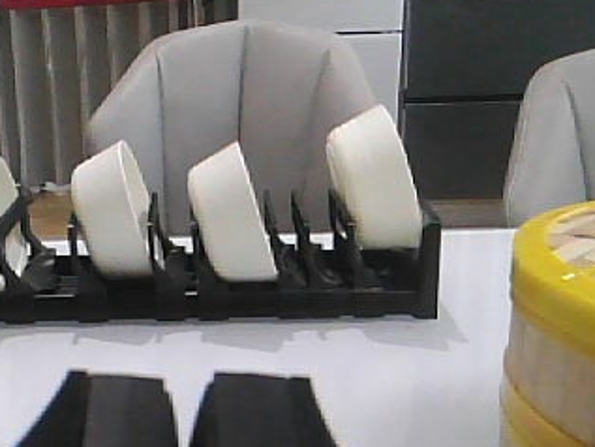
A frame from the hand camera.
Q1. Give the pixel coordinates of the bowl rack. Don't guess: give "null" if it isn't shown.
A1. [175, 265]

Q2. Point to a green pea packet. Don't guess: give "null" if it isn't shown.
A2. null

